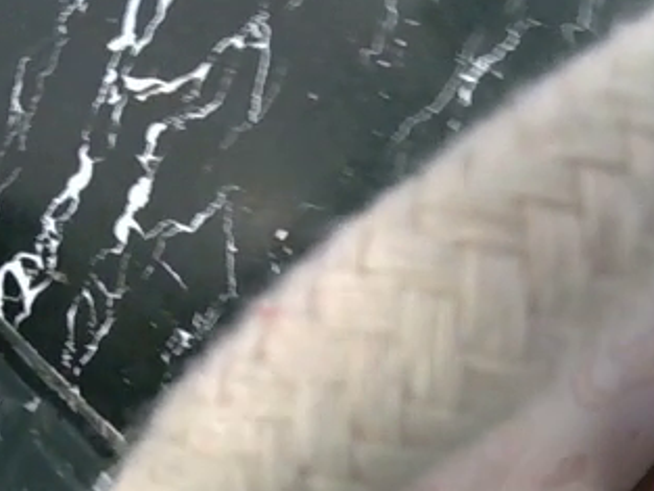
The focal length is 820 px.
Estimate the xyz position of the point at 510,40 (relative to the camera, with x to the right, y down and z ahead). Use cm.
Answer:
(6.1, -6.7, 28.0)

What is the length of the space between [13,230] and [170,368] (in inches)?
4.23

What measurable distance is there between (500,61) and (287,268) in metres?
0.105

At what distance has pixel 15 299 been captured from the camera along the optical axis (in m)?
0.372

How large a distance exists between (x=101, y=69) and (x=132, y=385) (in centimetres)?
13.6

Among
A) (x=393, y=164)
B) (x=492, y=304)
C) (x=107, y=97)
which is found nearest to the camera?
(x=492, y=304)

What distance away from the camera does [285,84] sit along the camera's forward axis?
0.317 m

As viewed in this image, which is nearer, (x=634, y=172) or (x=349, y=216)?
(x=634, y=172)

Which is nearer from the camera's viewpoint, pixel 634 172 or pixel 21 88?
pixel 634 172

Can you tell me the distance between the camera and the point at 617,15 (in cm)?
26.6

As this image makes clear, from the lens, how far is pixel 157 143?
341 mm

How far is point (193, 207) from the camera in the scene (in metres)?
0.331

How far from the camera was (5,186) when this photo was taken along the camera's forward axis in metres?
0.378

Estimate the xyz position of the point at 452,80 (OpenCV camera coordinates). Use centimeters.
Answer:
(4.3, -5.6, 28.8)

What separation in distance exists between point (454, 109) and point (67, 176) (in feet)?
0.574

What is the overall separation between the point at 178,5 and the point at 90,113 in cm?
6.1

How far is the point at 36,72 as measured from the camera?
37.4 centimetres

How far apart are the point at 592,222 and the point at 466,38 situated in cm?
24.5

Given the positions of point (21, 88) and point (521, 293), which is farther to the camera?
point (21, 88)

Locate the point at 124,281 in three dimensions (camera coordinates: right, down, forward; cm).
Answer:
(-8.6, 1.5, 34.4)

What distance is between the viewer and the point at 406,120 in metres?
0.294

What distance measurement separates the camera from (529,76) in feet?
0.908

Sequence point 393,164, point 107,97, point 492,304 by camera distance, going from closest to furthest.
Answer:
point 492,304
point 393,164
point 107,97
